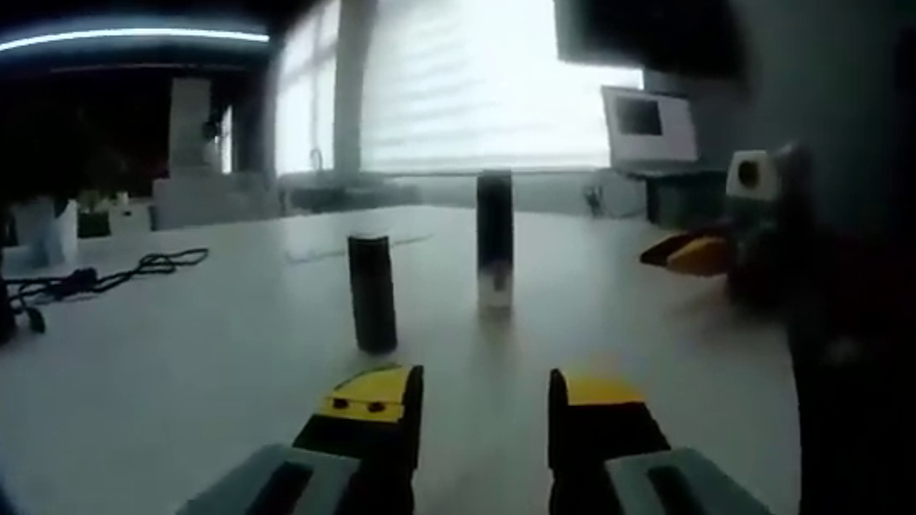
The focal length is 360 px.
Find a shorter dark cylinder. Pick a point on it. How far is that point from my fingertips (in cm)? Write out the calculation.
Where the fingertips would meet: pixel (462, 358), depth ≈ 12.4 cm
Shorter dark cylinder: pixel (368, 293), depth ≈ 22.7 cm
Forward = object depth - fingertip depth = 22.7 - 12.4 = 10.3 cm
Right of the fingertips ≈ -6.4 cm
Down from the fingertips ≈ -0.2 cm
Straight-line distance = √(forward² + right² + down²) = √(10.3² + (-6.4)² + (-0.2)²) = 12.1 cm
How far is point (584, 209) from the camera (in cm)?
136.0
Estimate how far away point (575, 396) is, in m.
0.09
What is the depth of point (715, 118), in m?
0.96
